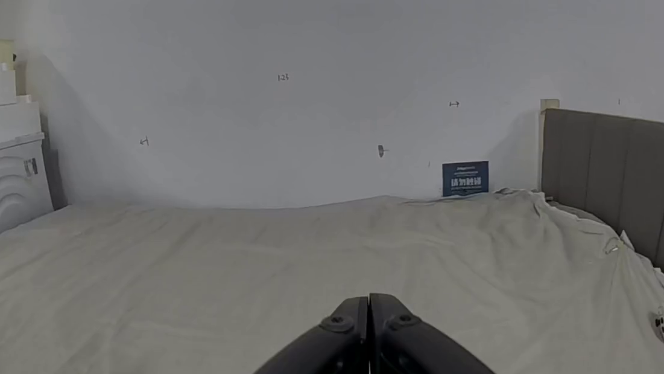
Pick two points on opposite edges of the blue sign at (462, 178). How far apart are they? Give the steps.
Actual span ≈ 17.1 cm
Edges: (443, 180), (488, 177)
Apparent span = √((488 − 443)² + (180 − 177)²) = 45 px
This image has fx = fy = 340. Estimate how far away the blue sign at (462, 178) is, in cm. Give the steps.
Depth = focal length × actual span ÷ apparent span = 340 × 17.1 ÷ 45 = 129.2 cm
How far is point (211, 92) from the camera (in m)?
1.183
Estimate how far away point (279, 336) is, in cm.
48.8
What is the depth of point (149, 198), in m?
1.244
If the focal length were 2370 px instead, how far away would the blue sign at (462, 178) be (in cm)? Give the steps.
Depth = focal length × actual span ÷ apparent span = 2370 × 17.1 ÷ 45 = 900.6 cm
